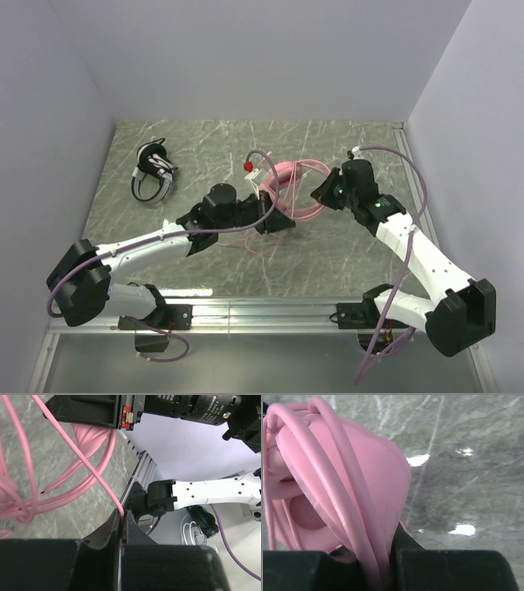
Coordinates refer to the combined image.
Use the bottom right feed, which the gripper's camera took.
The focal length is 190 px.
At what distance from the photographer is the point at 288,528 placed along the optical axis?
173mm

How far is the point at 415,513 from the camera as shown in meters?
0.33

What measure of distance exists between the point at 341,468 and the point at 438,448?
0.25 m

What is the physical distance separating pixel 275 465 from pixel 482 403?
25.9 cm

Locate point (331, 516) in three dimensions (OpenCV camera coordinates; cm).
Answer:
(-2.3, 0.9, 6.9)

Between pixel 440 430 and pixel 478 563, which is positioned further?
pixel 440 430

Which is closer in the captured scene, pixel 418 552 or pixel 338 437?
pixel 418 552

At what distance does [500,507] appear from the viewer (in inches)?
10.00

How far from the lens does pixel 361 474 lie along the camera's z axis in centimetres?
7.2

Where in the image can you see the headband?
(356, 467)

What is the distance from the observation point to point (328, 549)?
18.8 cm

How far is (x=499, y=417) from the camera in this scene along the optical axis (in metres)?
0.24

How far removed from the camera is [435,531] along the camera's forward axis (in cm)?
31.1

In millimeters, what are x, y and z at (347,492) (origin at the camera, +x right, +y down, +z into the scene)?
(-17, 0, 71)

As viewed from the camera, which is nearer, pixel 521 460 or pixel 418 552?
pixel 418 552

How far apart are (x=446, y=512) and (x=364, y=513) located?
24.8 centimetres

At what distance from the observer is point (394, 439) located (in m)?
0.34

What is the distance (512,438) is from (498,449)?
21mm
